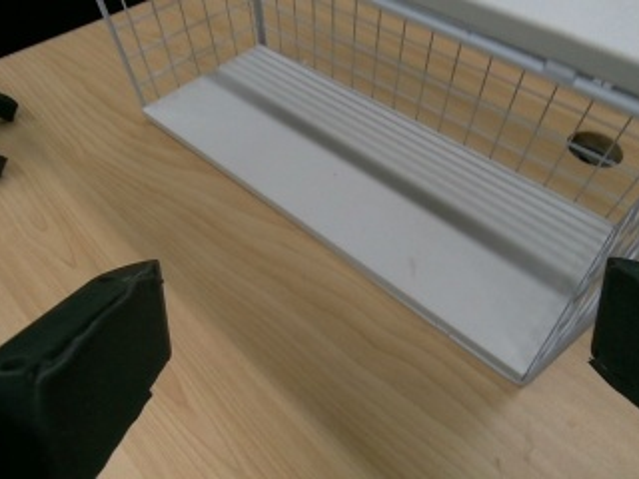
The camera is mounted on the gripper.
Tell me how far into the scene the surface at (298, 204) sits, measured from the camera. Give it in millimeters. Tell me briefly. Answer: The z-distance from the camera to the surface at (298, 204) is 345 millimeters.
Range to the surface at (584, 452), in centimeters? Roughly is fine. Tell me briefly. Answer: In this image, the depth of the surface at (584, 452) is roughly 24 centimeters.
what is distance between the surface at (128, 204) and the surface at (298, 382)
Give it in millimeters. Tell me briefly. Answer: The 3D distance between the surface at (128, 204) and the surface at (298, 382) comes to 208 millimeters.
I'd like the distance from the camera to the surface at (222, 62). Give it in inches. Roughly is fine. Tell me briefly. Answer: In camera coordinates, the surface at (222, 62) has a depth of 19 inches.
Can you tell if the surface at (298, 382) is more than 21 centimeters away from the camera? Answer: yep
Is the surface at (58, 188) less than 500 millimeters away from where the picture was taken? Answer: yep
